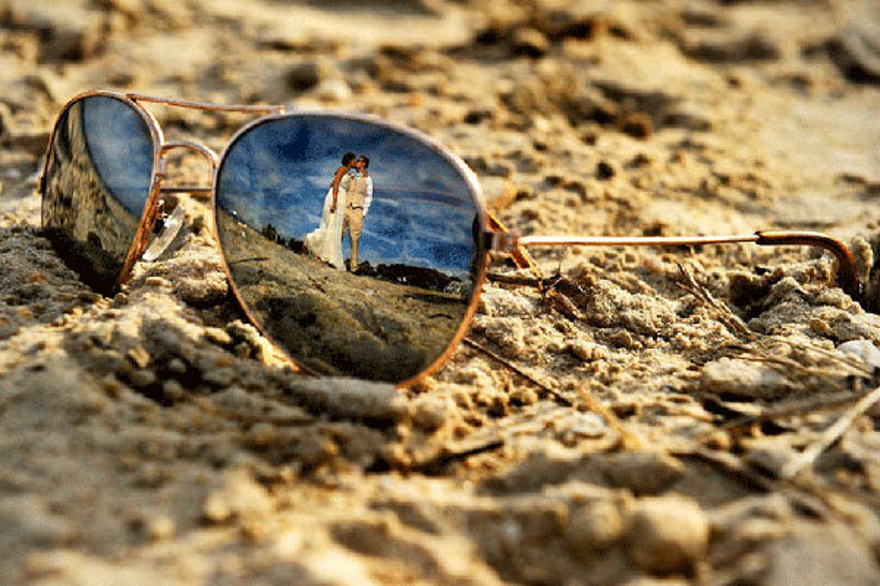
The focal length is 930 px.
Estimate how far the sunglasses at (314, 226) lies from the small pebble at (666, 533) in the physical scene. Roughly is fine. Answer: 94mm
Looking at this picture, how long is the sunglasses at (314, 226)? Roughly is fine. Answer: 174mm
Could you estimate how far the nose bridge at (188, 147) is from the camera? Roughly is fine. Answer: 215mm
Edge to edge, how wide is the small pebble at (666, 533)? Roughly is fine. Answer: 13mm
At what distance from the camera does the temple arm at (759, 239) appear? Roughly is fine. Answer: 228mm
Camera-wise, the sunglasses at (314, 226) or the small pebble at (666, 533), which is closer? Answer: the small pebble
